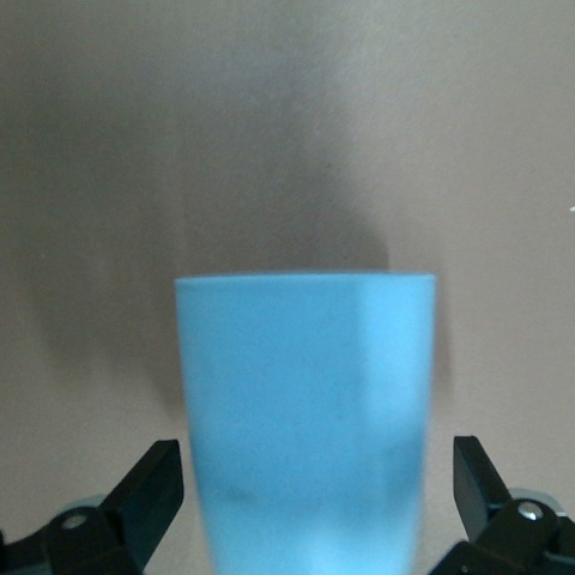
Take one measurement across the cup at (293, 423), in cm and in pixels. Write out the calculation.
True size ≈ 7.5 cm
Endpoints: (189, 423), (427, 423)
Size in the image = 427 - 189 = 238 px
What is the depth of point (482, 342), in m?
0.188
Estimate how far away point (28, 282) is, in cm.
17.1
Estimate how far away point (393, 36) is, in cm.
18.2
